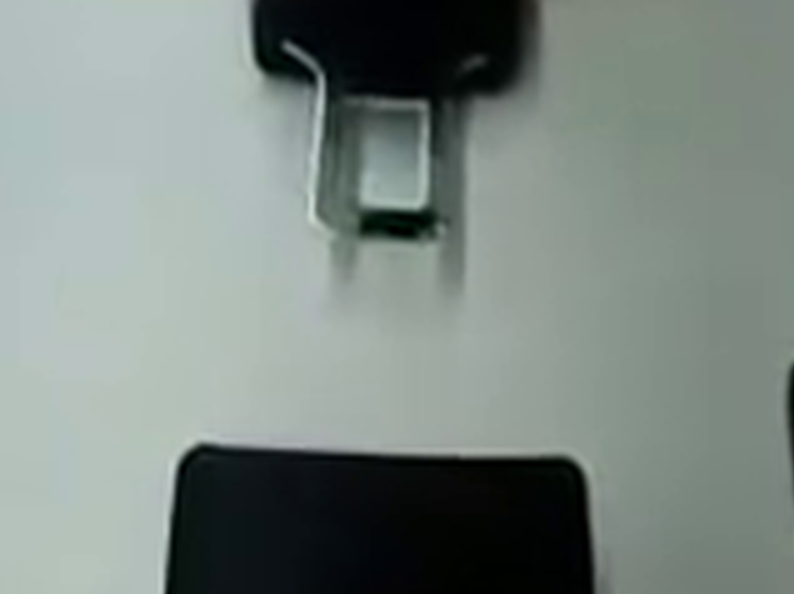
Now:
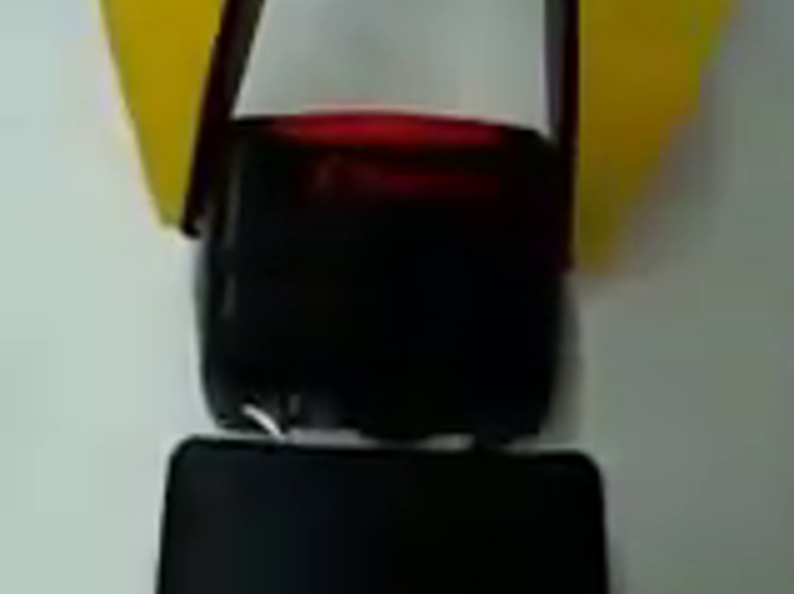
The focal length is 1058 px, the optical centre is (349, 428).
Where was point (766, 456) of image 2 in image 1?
[749, 460]
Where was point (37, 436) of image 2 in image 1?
[32, 447]
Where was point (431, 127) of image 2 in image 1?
moved
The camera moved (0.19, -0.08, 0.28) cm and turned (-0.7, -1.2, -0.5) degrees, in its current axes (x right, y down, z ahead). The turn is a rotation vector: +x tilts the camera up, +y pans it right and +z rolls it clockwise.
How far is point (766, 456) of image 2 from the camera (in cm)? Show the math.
In image 1: (749, 460)
Lens distortion: too large to triangulate
Depth by eye ≈ 15.6 cm
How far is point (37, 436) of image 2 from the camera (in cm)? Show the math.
In image 1: (32, 447)
Lens distortion: too large to triangulate
Depth by eye ≈ 15.8 cm
